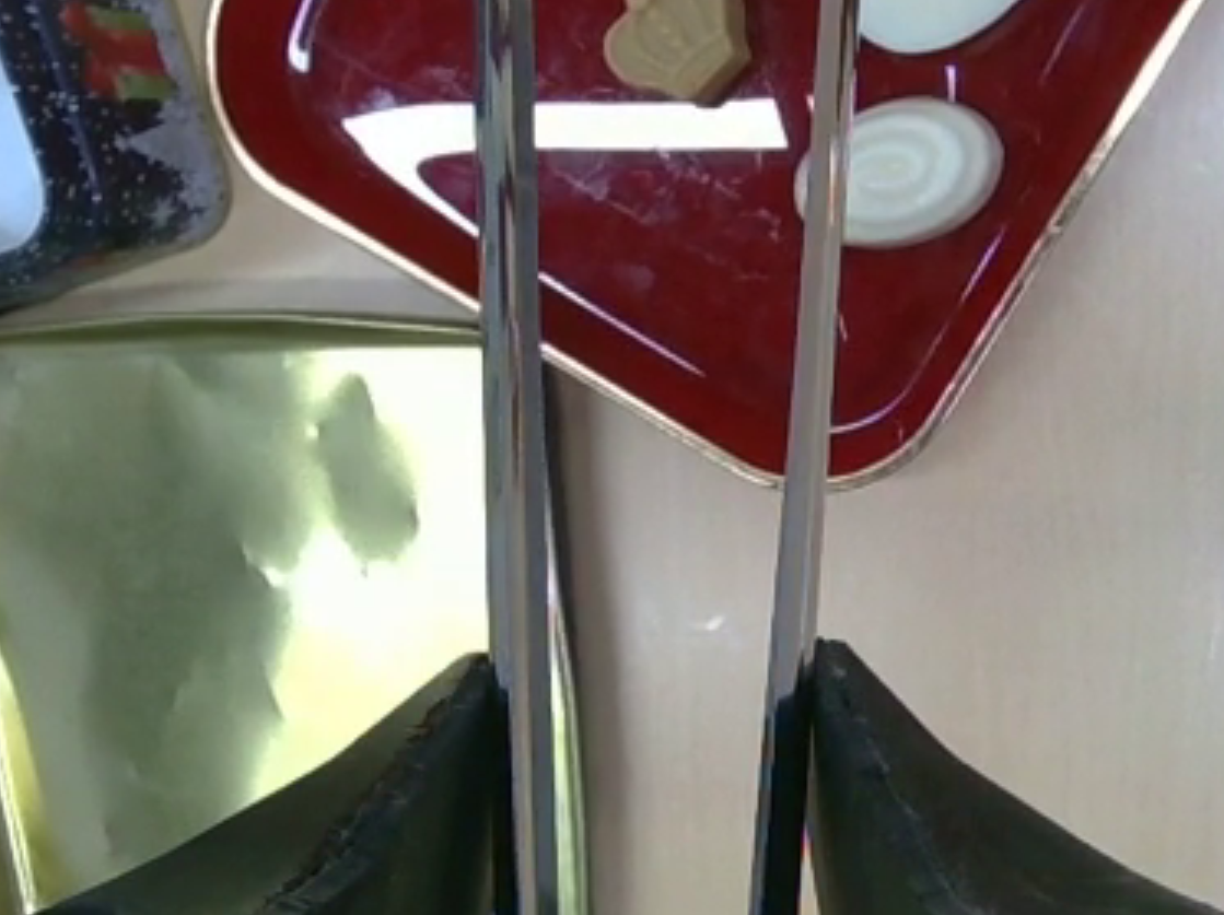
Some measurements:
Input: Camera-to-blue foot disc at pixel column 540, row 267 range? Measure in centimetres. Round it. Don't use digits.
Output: not in view
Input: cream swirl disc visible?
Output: yes
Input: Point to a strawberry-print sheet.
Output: not found
